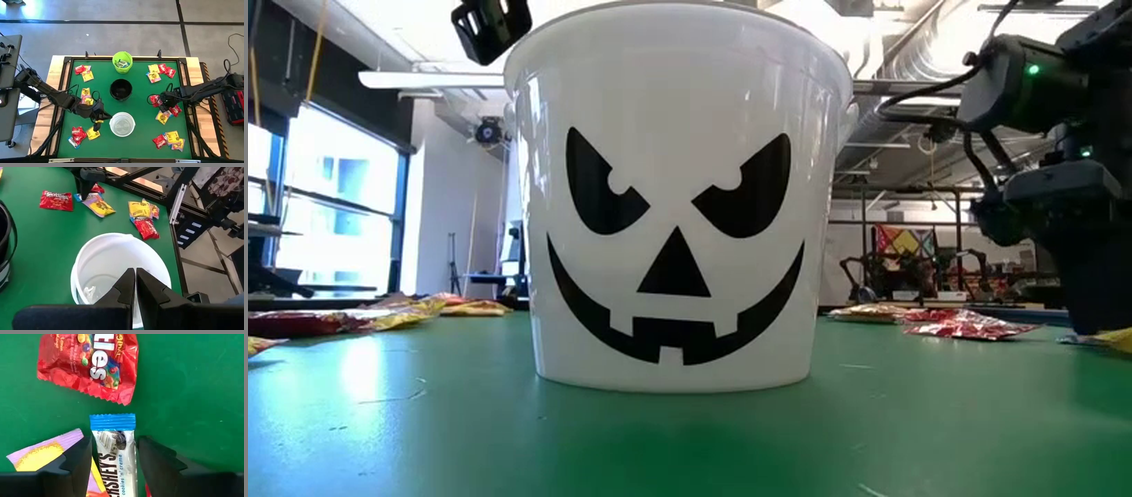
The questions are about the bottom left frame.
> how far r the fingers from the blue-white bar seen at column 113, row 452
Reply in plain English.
Measured from the fingertips, the blue-white bar seen at column 113, row 452 is 1.1 centimeters away.
